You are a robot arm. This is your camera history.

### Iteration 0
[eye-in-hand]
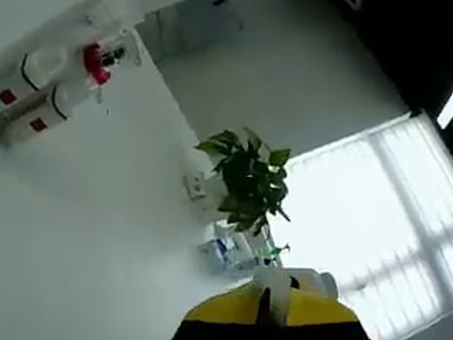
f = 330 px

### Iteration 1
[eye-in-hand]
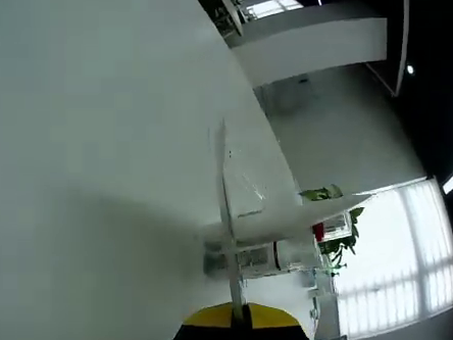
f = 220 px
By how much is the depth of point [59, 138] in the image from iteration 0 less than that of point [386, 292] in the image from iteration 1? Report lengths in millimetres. 1220
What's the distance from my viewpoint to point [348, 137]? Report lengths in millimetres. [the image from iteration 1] 2542
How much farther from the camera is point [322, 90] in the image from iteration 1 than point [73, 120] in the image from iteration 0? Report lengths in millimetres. 2516
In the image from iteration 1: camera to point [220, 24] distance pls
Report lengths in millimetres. 2600
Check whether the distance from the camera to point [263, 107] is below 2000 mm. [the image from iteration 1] no
